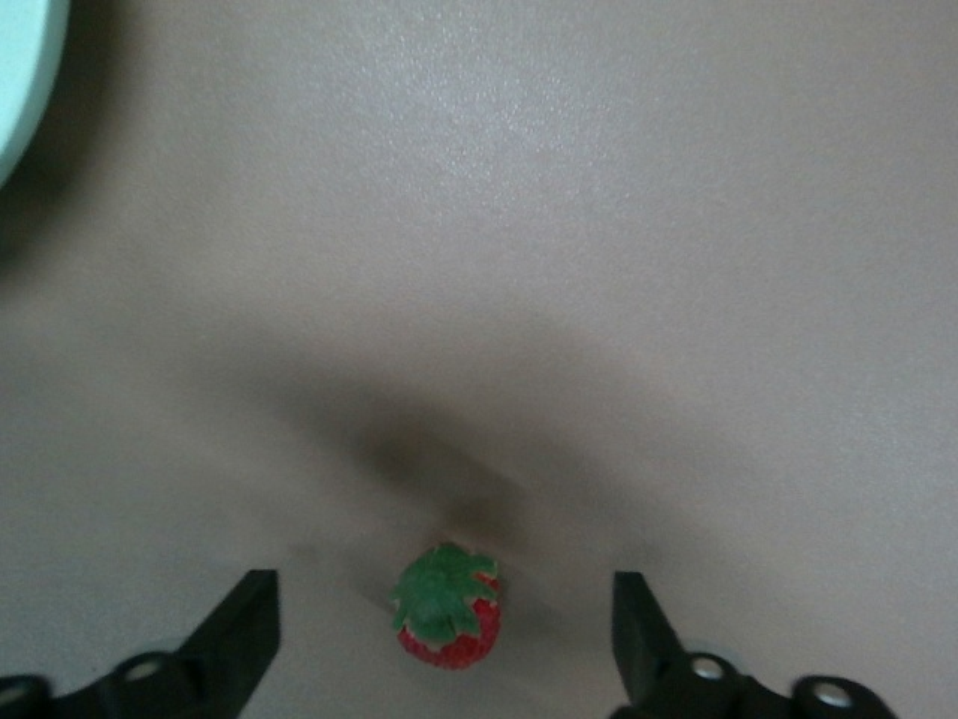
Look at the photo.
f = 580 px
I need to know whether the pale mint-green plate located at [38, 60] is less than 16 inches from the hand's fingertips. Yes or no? Yes
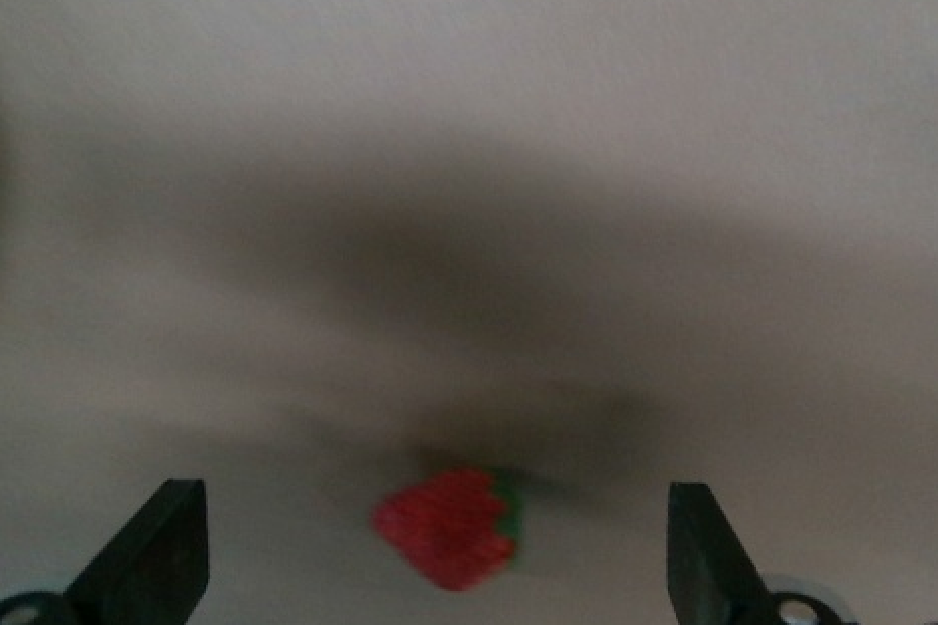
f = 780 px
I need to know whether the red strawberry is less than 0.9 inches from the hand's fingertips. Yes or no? No
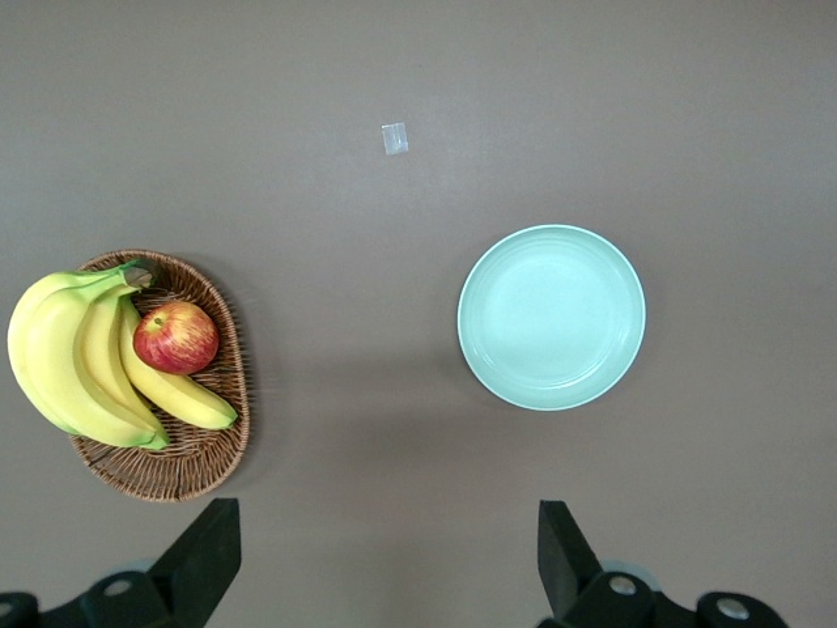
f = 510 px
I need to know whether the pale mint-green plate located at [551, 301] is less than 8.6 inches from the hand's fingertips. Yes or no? No
